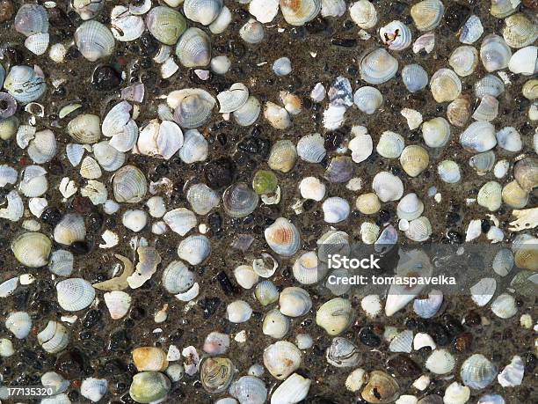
Operator: Exceeds 60 millimetres in width: the seashell @ 165,25? Reply YES or NO.
Robot: NO
Operator: teleop here, will the white seashell @ 75,294 fit between the pads at 60 millimetres open? Reply YES or NO.
Robot: YES
Operator: Estimate how far from the lens the white seashell @ 75,294 is. A rough figure will do. Spell it out.
Robot: five hundred thirty-eight millimetres
Operator: What's the actual width across the small shell @ 94,40? A rough figure will do. Spell it out.
Robot: twenty-seven millimetres
